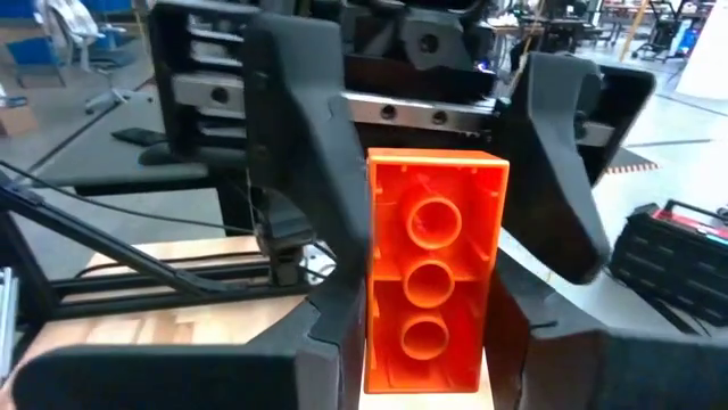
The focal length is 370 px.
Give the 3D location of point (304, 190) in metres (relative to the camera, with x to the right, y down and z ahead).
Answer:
(-0.019, -0.005, 0.107)

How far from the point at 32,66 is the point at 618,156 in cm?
639.9

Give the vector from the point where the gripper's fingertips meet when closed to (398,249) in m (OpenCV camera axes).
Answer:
(-0.004, -0.009, -0.021)

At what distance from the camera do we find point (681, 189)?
292.6 cm

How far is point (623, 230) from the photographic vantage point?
6.099 ft

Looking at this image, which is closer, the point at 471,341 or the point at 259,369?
the point at 259,369

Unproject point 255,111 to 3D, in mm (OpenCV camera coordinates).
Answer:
(-38, -32, 122)

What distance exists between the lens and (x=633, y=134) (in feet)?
13.221

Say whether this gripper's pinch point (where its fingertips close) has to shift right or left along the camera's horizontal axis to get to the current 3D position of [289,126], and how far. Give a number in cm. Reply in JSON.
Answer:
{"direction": "left", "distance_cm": 3.6}

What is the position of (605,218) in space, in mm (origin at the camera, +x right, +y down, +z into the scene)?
(1624, 66, 2513)

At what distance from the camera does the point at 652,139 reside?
3.937 metres

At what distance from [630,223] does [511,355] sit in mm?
2165

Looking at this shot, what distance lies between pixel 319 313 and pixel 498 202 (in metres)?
0.048

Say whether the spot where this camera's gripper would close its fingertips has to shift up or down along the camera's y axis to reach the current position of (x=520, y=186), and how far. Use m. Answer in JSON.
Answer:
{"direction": "up", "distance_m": 0.025}

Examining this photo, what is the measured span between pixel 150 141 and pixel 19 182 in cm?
50.3

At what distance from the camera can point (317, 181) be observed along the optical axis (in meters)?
0.094

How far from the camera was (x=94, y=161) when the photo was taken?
2.833ft

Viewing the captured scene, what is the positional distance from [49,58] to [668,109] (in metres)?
7.742

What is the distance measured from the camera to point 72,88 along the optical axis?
14.351ft

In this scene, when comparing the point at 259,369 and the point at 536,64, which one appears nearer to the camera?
the point at 259,369

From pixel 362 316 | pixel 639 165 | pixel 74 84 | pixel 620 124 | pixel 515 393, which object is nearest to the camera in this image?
pixel 515 393

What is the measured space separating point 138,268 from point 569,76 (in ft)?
1.917

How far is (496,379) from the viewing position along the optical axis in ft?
0.241

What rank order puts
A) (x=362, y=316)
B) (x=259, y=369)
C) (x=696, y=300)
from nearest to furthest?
(x=259, y=369)
(x=362, y=316)
(x=696, y=300)

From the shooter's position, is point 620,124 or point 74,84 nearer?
point 620,124

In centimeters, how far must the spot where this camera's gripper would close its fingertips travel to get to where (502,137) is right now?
6.3

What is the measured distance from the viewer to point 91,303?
1.850 ft
